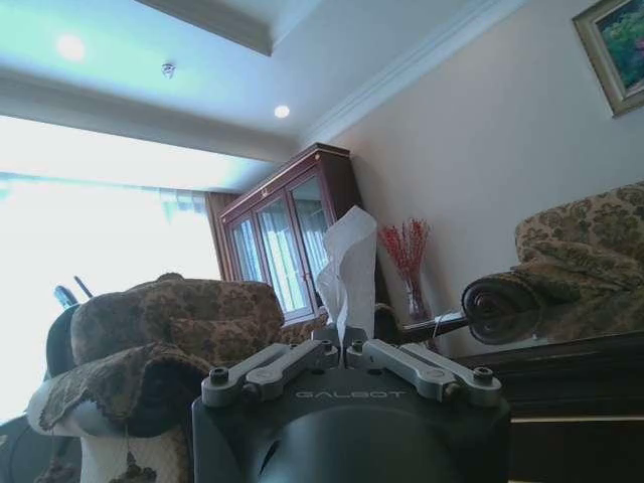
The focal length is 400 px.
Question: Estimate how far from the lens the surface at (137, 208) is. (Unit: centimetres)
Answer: 379.7

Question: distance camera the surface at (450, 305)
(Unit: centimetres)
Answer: 288.3

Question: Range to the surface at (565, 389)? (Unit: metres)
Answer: 0.543

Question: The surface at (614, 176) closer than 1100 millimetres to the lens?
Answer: No.

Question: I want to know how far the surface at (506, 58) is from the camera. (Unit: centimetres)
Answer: 260.7

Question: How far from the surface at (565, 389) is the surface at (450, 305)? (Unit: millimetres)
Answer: 2434

